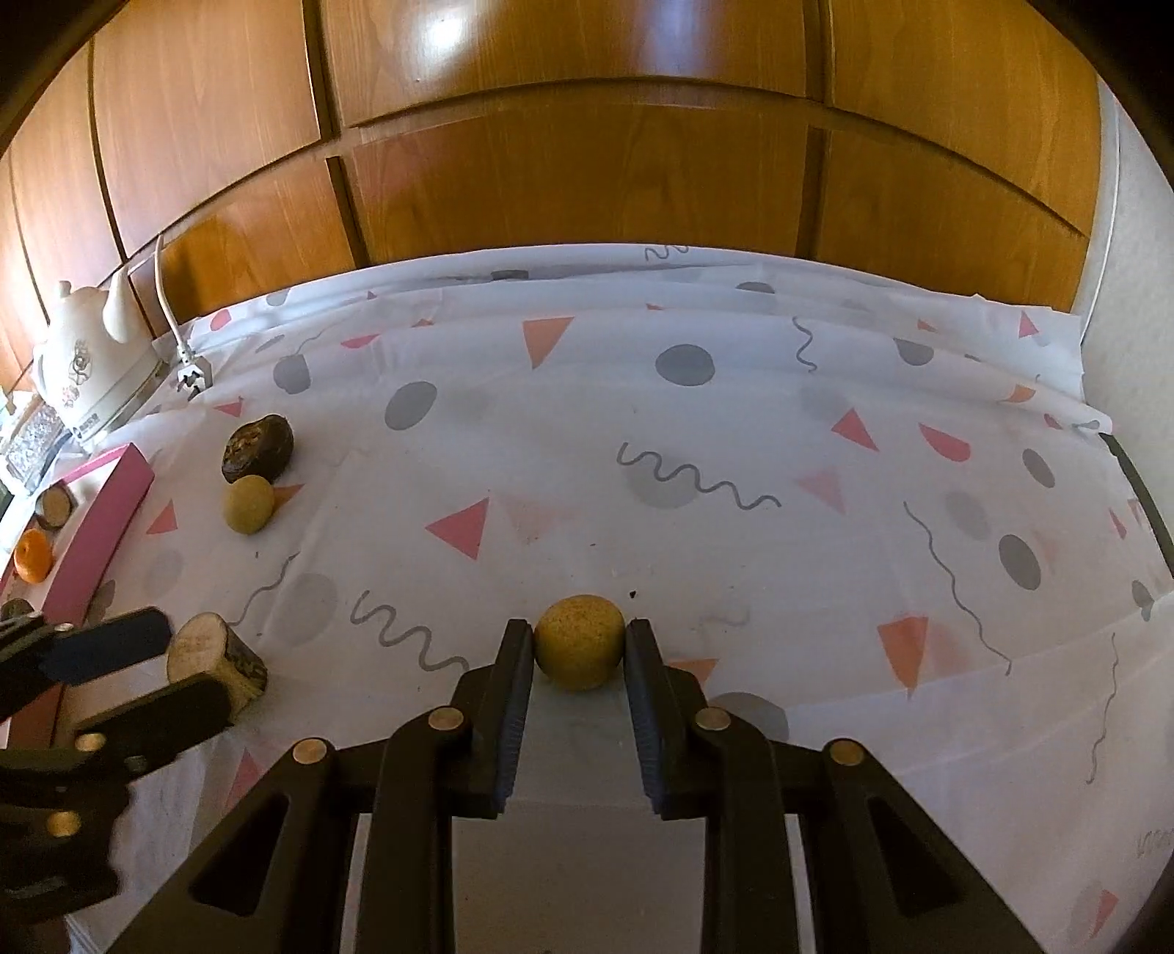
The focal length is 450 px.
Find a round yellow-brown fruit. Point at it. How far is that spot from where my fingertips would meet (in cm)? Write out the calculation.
Where the fingertips would meet: at (580, 635), depth ≈ 12.9 cm
Round yellow-brown fruit: at (579, 643), depth ≈ 11.3 cm
Forward = object depth − fingertip depth = 11.3 − 12.9 = -1.6 cm
Right of the fingertips ≈ 0.0 cm
Down from the fingertips ≈ -0.3 cm
Total distance = √(forward² + right² + down²) = √((-1.6)² + 0.0² + (-0.3)²) = 1.6 cm
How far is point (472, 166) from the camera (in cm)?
27.0
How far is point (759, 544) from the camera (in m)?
0.15
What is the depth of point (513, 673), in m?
0.09
